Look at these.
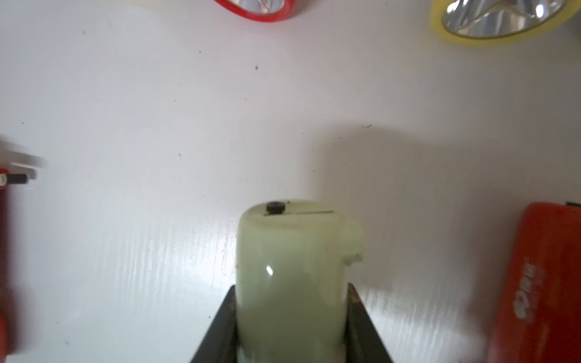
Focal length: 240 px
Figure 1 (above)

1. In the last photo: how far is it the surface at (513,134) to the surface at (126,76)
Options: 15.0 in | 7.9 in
7.9 in
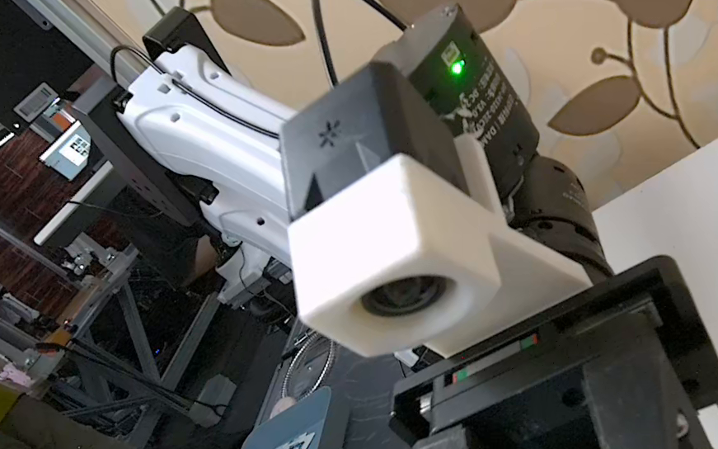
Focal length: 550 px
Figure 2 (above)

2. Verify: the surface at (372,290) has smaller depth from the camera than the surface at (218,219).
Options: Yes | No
Yes
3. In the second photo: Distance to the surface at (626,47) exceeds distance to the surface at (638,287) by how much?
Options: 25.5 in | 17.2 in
17.2 in
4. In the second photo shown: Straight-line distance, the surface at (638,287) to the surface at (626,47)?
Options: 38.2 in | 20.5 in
20.5 in
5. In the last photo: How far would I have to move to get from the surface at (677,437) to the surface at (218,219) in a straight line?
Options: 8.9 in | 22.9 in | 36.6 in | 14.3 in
14.3 in
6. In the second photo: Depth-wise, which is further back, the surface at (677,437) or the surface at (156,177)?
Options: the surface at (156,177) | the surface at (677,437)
the surface at (156,177)
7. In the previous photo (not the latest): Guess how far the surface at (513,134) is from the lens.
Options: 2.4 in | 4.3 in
4.3 in
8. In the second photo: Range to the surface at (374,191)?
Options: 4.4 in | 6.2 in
4.4 in
